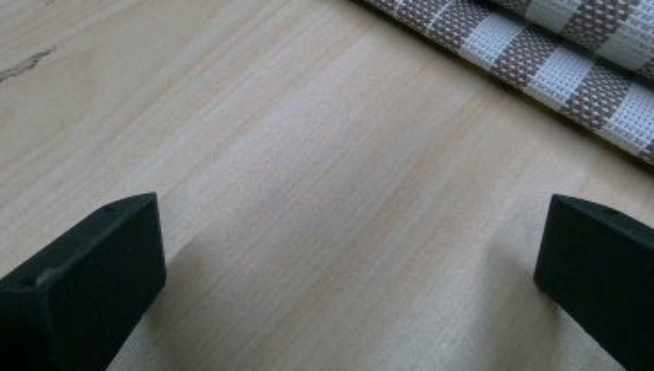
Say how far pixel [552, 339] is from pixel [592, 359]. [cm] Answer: roughly 0.9 centimetres
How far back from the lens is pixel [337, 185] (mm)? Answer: roughly 110 millimetres
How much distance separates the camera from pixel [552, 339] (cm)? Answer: roughly 9.5 centimetres
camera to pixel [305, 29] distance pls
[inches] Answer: roughly 5.3 inches
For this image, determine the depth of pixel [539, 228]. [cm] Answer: roughly 10.7 centimetres
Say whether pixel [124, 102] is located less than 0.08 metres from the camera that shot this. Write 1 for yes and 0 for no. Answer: 0
